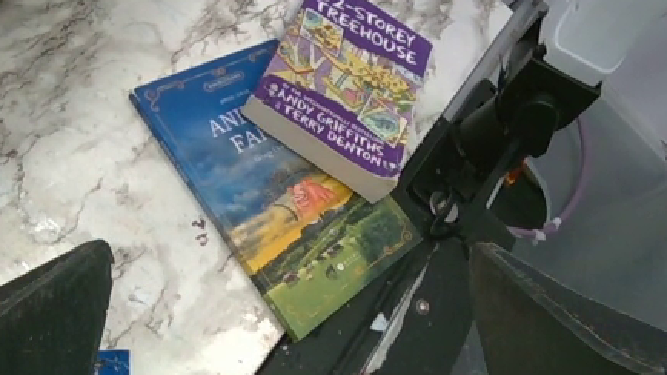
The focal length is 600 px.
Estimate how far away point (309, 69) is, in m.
0.484
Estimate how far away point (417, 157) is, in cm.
54.8
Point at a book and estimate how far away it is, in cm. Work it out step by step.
Pixel: (309, 242)
Opposite edges: (201, 66), (359, 291)
Size in pixels = √((359 - 201)² + (291 - 66)²) = 275 px
Physical size ≈ 20.8 cm
Depth = focal length × physical size / size in pixels = 600 × 20.8 / 275 = 45.4 cm
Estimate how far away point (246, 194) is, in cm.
43.3
